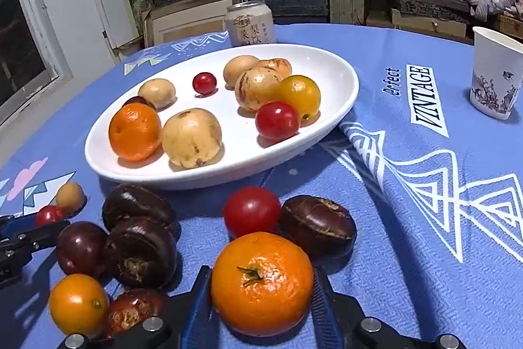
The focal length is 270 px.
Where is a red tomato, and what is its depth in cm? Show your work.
Pixel: (277, 120)
Endpoints: (256, 127), (298, 114)
Apparent size = √((298 − 256)² + (127 − 114)²) = 44 px
Real size ≈ 3.0 cm
Depth = focal length × real size ÷ apparent size = 270 × 3.0 ÷ 44 = 18.4 cm
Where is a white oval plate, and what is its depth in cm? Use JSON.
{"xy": [243, 158], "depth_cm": 14.4}
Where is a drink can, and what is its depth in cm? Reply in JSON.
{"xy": [248, 20], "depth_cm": 29.4}
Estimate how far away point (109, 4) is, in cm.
101.4
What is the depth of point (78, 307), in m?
0.106
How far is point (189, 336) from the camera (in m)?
0.075
